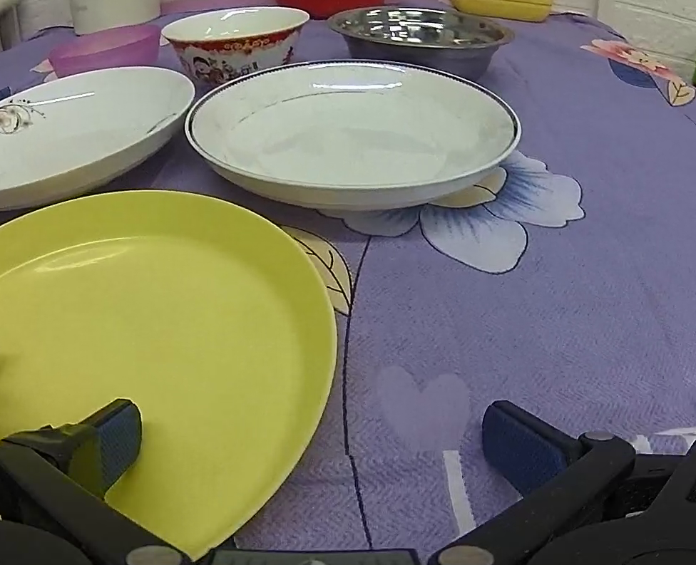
I want to know how far the surface at (390, 485) is from the surface at (525, 117). In cm, please. Digits only. -> 29.0
What's the distance from my viewpoint to the surface at (369, 429) in cm? Digits only. -> 15.6
does the surface at (653, 280) sit closer to the lens than the surface at (525, 117) does -> Yep.
Depth reading at the surface at (534, 266) in cm? Digits only. -> 21.7
depth from camera for the surface at (26, 6)
In cm, please. Digits only. -> 69.3
Does the surface at (390, 485) appear closer to the camera than the surface at (162, 380) in this picture? -> Yep.
